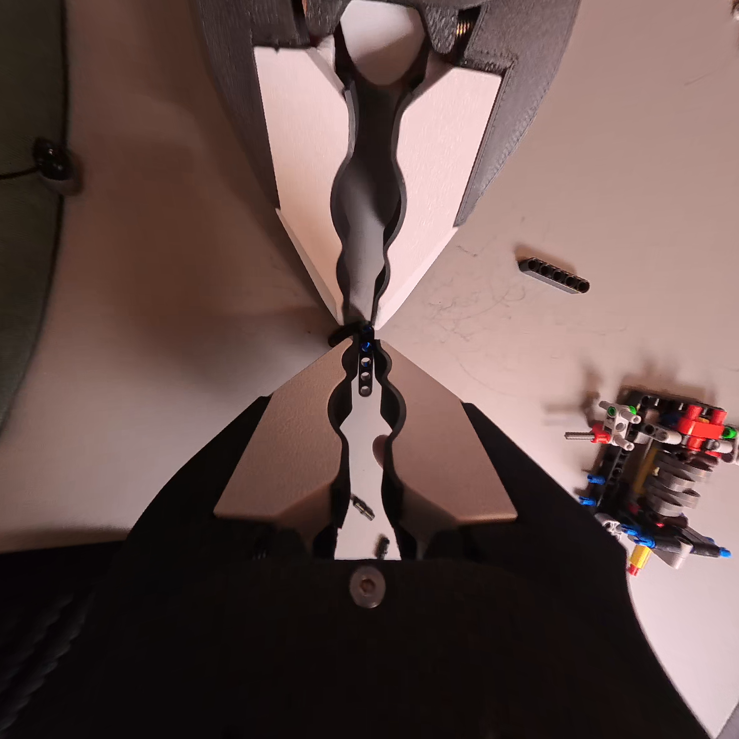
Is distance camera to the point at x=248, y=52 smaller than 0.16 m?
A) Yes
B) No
A
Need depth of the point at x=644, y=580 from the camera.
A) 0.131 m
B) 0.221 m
B
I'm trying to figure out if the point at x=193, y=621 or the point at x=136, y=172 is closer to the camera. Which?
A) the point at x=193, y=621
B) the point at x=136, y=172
A
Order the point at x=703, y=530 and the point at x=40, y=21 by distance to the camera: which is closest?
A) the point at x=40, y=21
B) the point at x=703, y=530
A
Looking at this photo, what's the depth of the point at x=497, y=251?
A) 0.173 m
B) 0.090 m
A
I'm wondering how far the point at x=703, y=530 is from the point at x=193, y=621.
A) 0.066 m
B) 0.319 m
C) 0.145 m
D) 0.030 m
B
